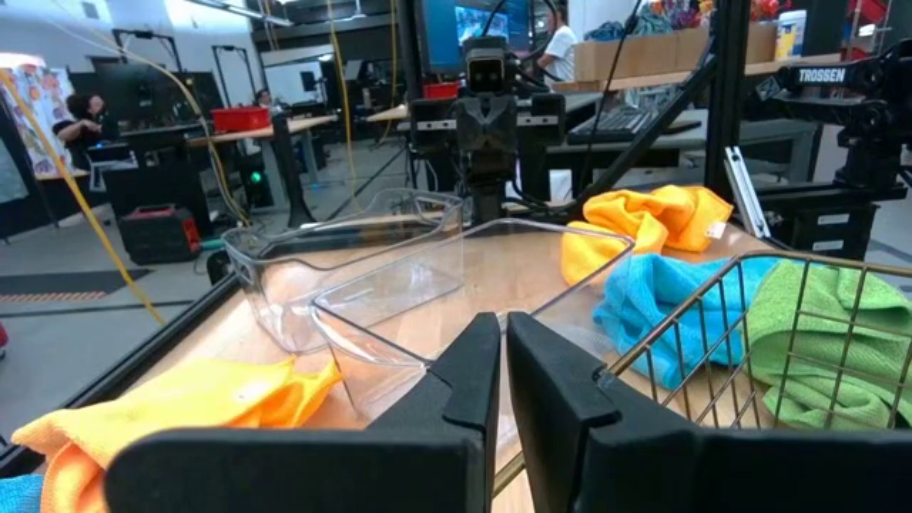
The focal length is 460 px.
Does the end effector have to travel left to line up with the green towel at (878, 348)? Yes or no?
Answer: no
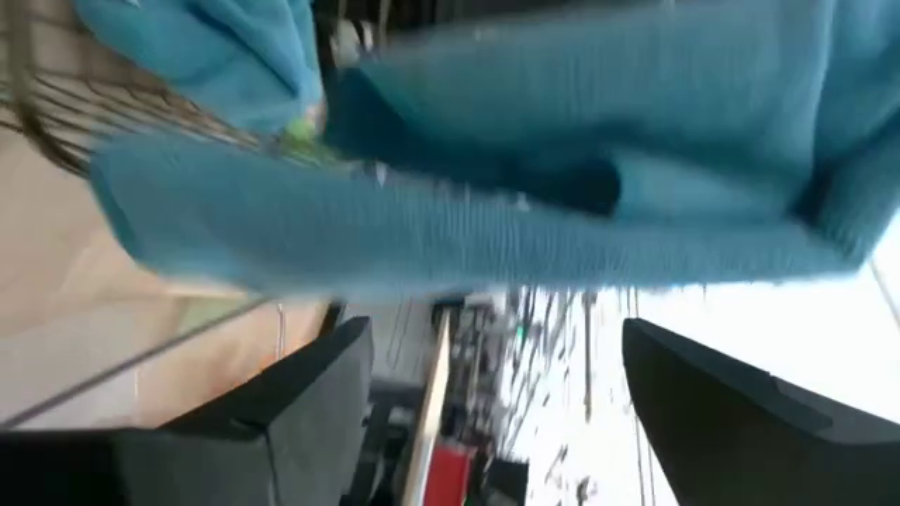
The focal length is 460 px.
Does the end effector have to travel left to line up with the blue towel at (229, 48)? Yes or no?
Answer: yes
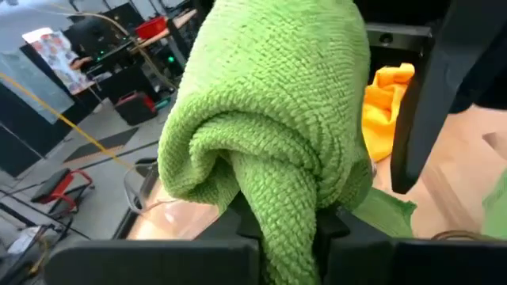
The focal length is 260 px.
Does the end effector have to travel left to line up with the orange towel at (384, 93)? Yes or no?
Answer: no
